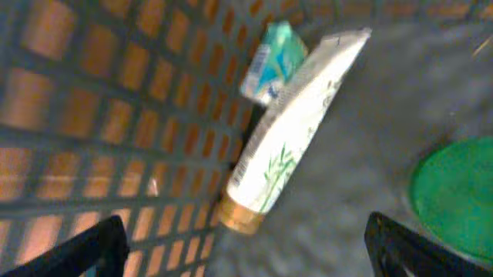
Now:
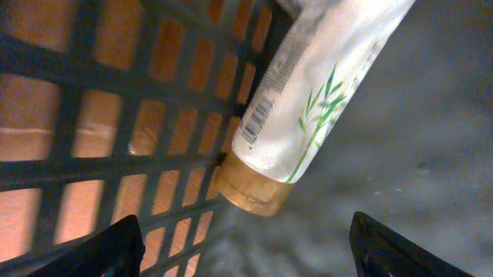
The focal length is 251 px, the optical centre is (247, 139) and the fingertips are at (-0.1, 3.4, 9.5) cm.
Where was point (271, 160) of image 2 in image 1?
[249, 198]
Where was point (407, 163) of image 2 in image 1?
[335, 201]
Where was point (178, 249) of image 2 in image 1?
[191, 258]
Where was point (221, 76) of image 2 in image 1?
[221, 148]
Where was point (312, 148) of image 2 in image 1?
[274, 191]
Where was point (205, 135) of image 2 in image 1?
[210, 182]
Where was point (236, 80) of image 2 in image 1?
[230, 149]
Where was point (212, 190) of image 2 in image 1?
[214, 219]
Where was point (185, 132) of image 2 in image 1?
[198, 182]
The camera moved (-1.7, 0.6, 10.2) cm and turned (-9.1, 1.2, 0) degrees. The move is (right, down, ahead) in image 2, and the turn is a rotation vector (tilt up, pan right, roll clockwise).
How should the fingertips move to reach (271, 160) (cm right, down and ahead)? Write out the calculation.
In image 1: (249, 198)
Lens distortion: small
Corrected for the turn = (249, 198) rotated by (9.1, -1.2, 0) degrees = (244, 157)
Shift in x = 244 - 271 = -27 px
Pixels from centre = 244 - 247 = -3 px
Depth = (focal length * move right - pixels from centre * move ahead) / shift = (251 * (-1.7) - (-3) * 10.2) / (-27) = (-426.7 - (-30.6)) / (-27) = -396.1 / (-27) = 14.7 cm
Right of the camera = (x - centre x) * depth / focal length = (271 - 247) * 14.7 / 251 = 1.4 cm
Down from the camera = (y - centre y) * depth / focal length = (160 - 139) * 14.7 / 251 = 1.2 cm
Offset = (right, down, depth) - fingertips = (1.4, 1.2, 14.7) - (-0.1, 3.4, 9.5) = (1.5, -2.2, 5.2) cm
Between the fingers? no
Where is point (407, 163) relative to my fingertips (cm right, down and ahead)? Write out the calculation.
In image 1: (335, 201)
Lens distortion: small
Corrected for the turn = (335, 201) rotated by (9.1, -1.2, 0) degrees = (327, 160)
Shift in x = 327 - 407 = -80 px
Pixels from centre = 327 - 247 = 80 px
Depth = (focal length * move right - pixels from centre * move ahead) / shift = (251 * (-1.7) - 80 * 10.2) / (-80) = (-426.7 - 816) / (-80) = -1242.7 / (-80) = 15.5 cm
Right of the camera = (x - centre x) * depth / focal length = (407 - 247) * 15.5 / 251 = 9.9 cm
Down from the camera = (y - centre y) * depth / focal length = (163 - 139) * 15.5 / 251 = 1.5 cm
Offset = (right, down, depth) - fingertips = (9.9, 1.5, 15.5) - (-0.1, 3.4, 9.5) = (10.0, -1.9, 6.0) cm
Between the fingers? no
